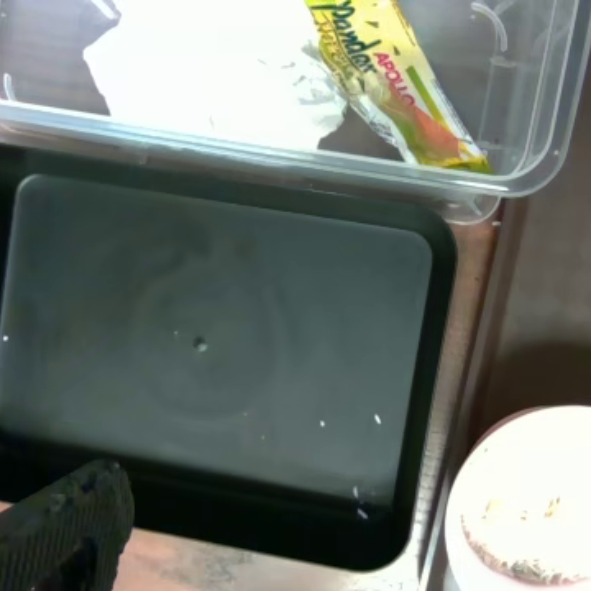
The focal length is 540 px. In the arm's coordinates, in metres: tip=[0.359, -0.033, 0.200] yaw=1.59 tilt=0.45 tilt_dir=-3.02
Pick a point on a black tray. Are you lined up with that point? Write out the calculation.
Black tray: pixel (186, 320)
Going straight down, the gripper lands at: (382, 352)
Offset right in the picture ≈ -0.114 m
Offset up in the picture ≈ 0.017 m
Picture right, in the arm's axes = (cos(yaw), sin(yaw)) = (cos(1.59), sin(1.59)) = (-0.019, 1.000)
Picture up, in the arm's axes = (-sin(yaw), cos(yaw)) = (-1.000, -0.019)
Move = offset right × picture right + offset up × picture up = -0.114 × (-0.019, 1.000) + 0.017 × (-1.000, -0.019) = (-0.015, -0.114) m
Goal = tip + move = (0.359, -0.033) + (-0.015, -0.114) = (0.344, -0.147) m
Length of the move = √((-0.015)² + (-0.114)²) = 0.115 m
Lined up (within 0.02 m)? 0.115 ≥ 0.02, so no
